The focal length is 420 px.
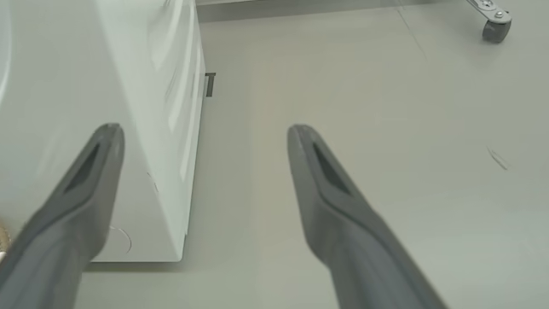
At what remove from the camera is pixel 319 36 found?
974 millimetres

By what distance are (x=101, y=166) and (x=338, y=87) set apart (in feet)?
2.53

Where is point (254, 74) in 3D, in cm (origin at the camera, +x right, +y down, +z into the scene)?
(-4.4, -16.9, 87.3)

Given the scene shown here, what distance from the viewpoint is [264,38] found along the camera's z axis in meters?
0.97

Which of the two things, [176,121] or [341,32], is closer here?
[176,121]

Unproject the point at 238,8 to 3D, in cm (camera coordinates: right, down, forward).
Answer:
(-9.7, -38.9, 109.3)

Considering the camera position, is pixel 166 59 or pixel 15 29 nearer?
pixel 15 29

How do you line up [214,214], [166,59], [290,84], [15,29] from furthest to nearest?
1. [290,84]
2. [214,214]
3. [166,59]
4. [15,29]

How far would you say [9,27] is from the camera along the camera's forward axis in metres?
0.29

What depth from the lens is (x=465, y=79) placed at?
2.739 feet

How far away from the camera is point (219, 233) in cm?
59.7

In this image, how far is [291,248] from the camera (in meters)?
0.58

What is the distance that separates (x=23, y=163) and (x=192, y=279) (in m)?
0.27

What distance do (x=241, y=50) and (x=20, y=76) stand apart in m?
0.67

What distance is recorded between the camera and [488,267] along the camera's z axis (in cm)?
56.2

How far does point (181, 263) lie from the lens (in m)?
0.56

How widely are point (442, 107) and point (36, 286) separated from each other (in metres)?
0.79

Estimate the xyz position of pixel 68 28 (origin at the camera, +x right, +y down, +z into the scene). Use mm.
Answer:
(-157, -98, 293)

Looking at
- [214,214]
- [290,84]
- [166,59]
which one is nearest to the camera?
[166,59]

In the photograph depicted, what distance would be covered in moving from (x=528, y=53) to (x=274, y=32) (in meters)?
0.50

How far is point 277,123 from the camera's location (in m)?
0.76

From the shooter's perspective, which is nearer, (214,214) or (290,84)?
(214,214)

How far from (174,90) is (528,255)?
480mm
